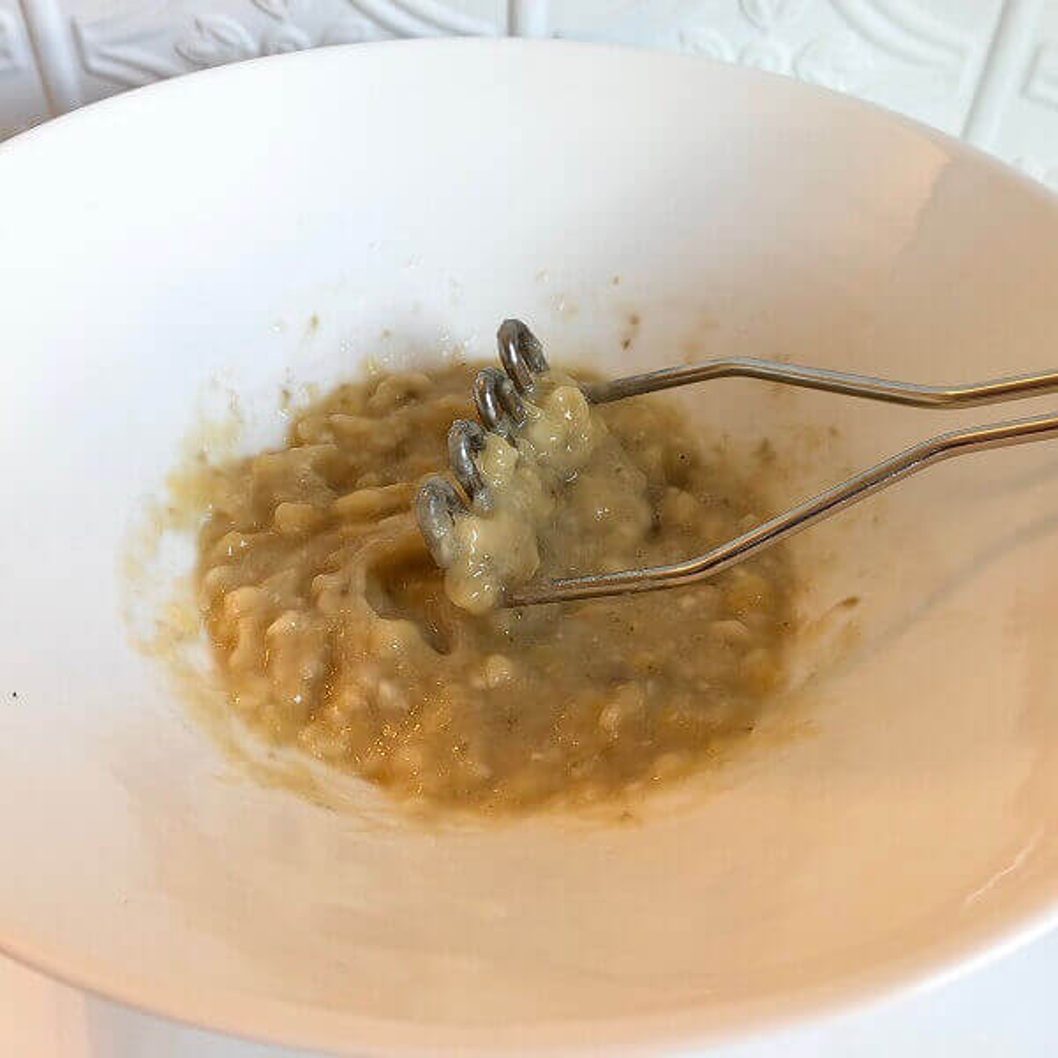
Q: Camera distance of the mashed banana at (473, 663)?
A. 42 cm
B. 70 cm
C. 25 cm
D. 117 cm
A: A.
Q: From the camera, how far is the spot at (715, 221)?
A. 22 cm
B. 94 cm
C. 46 cm
D. 194 cm
A: C.
Q: Quick one: depth of the spot at (658, 175)?
A. 66 cm
B. 46 cm
A: B.
Q: What's the depth of the spot at (889, 514) in this frame?
A. 23 cm
B. 42 cm
A: B.
Q: Q: distance between the spot at (889, 514) and the mashed banana at (473, 663)?
A. 21 cm
B. 11 cm
C. 5 cm
D. 43 cm
A: B.
Q: Q: distance between the spot at (715, 221) and the spot at (658, 175)?
A. 4 cm
B. 2 cm
A: B.
